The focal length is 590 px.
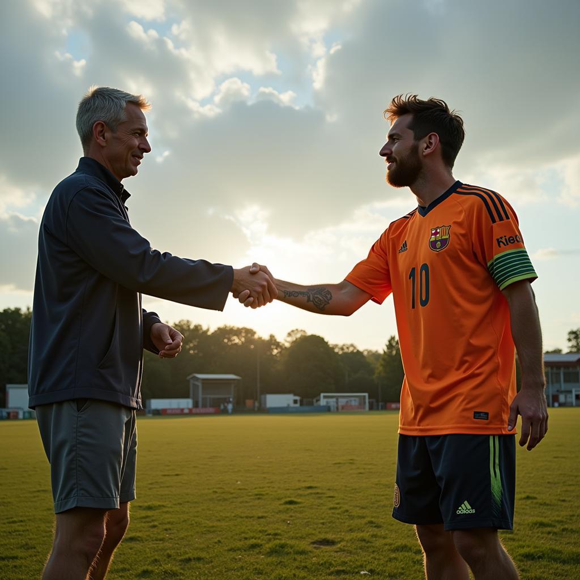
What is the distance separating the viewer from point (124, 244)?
10.4 feet

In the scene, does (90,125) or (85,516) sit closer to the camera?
(85,516)

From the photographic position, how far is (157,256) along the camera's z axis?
3.29 m

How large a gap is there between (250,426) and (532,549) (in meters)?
25.4

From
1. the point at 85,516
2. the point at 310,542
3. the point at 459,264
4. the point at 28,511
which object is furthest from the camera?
the point at 28,511

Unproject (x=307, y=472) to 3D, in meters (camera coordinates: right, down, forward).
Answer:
(0.34, 3.50, 11.30)

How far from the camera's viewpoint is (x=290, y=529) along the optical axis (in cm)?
654

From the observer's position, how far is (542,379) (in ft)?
10.4

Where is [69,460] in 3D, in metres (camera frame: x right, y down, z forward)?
(-1.09, 0.84, 2.92)

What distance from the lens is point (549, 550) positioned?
5473 mm

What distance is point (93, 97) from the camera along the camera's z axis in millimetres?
3609

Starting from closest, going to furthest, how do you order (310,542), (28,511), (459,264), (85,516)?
(85,516), (459,264), (310,542), (28,511)

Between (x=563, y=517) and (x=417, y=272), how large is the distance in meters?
5.06

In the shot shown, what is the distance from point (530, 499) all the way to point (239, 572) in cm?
511

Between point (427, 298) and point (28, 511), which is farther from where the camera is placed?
point (28, 511)

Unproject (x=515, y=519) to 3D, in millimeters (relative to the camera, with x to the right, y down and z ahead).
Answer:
(2659, 2713, 6961)

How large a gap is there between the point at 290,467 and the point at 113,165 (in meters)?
9.66

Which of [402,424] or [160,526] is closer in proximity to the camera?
[402,424]

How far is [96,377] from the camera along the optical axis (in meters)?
3.04

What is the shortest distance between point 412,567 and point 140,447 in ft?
45.5

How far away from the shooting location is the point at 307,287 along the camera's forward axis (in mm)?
4672

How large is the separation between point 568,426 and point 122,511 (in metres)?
25.9

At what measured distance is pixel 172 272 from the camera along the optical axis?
3.33 m
